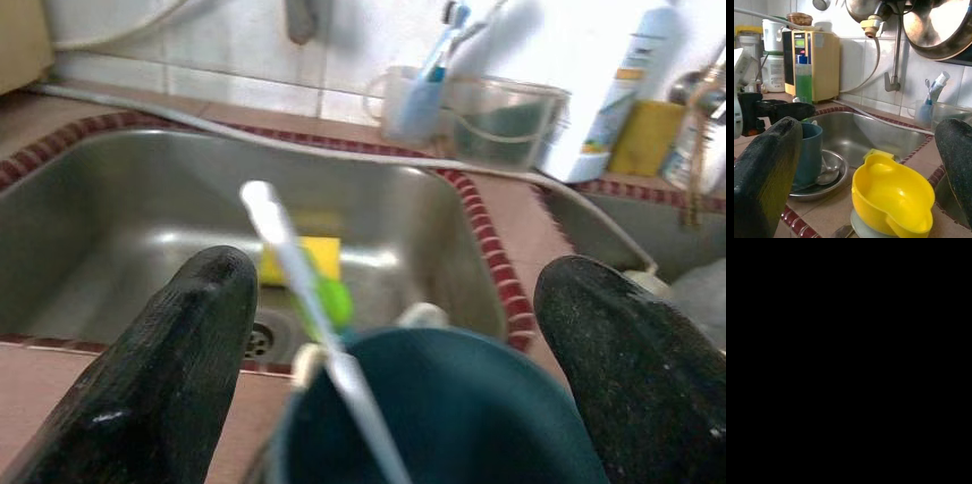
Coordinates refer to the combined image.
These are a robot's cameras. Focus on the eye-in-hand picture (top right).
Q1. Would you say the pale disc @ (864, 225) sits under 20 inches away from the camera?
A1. Yep.

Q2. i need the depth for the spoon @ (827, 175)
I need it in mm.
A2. 376 millimeters.

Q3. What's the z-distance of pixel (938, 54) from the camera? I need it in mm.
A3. 600 millimeters.

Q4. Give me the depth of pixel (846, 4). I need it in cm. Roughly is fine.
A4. 69 centimeters.

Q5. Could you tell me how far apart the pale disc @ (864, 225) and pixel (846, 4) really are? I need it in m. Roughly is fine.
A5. 0.68 meters.

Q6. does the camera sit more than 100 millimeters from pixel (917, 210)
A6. Yep.

